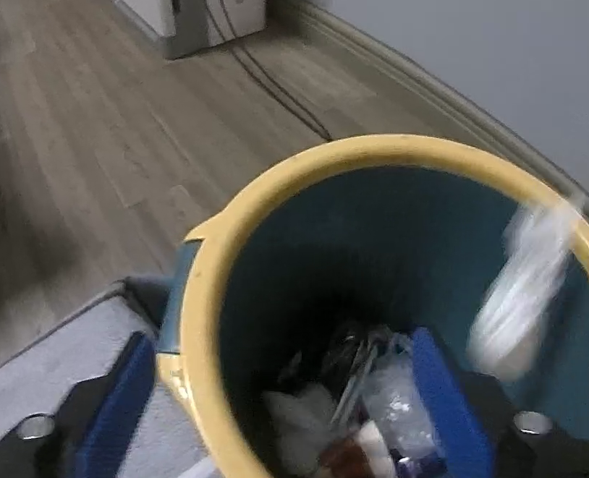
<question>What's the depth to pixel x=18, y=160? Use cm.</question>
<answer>62.5 centimeters.</answer>
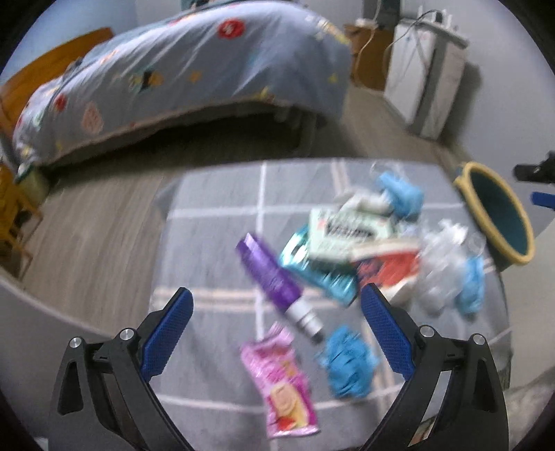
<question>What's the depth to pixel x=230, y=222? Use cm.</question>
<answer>28.0 centimeters.</answer>
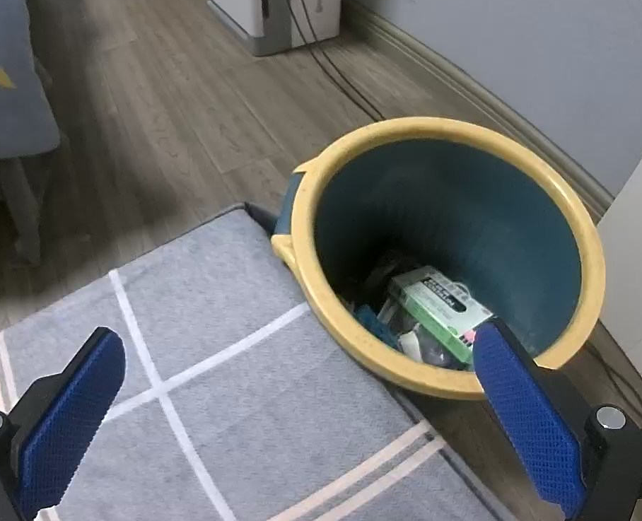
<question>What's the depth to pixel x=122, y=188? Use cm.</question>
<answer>68.0 centimeters.</answer>
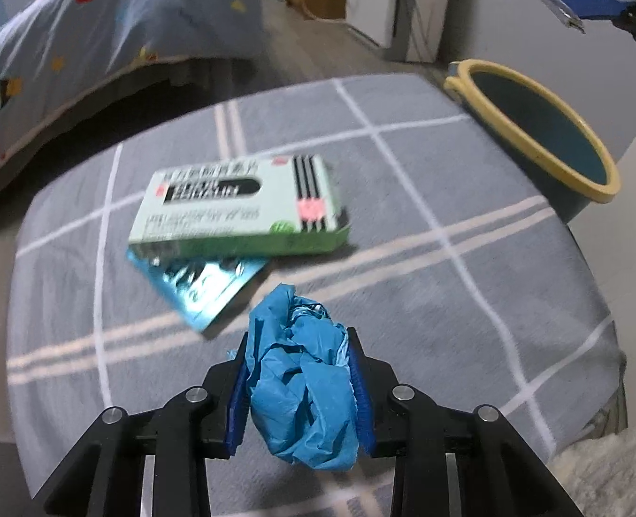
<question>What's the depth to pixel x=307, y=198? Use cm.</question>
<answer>18.0 centimeters.</answer>
